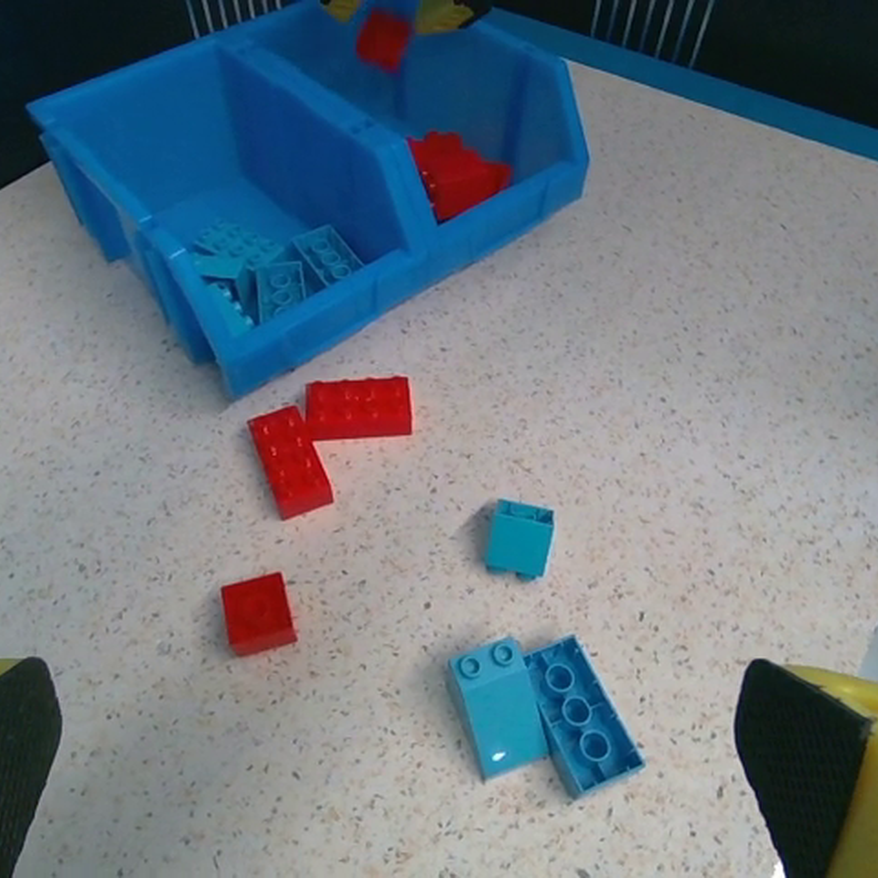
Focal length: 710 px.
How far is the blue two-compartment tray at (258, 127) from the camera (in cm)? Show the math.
Actual size ≈ 33.5 cm
Edge pixels: (117, 259), (536, 49)
Size in the image = √((536 - 117)² + (259 - 49)²) = 469 px
Distance = focal length · actual size / size in the image = 710 · 33.5 / 469 = 50.7 cm
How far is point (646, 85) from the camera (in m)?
0.683
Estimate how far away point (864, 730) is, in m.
0.070
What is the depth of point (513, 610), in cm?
37.1
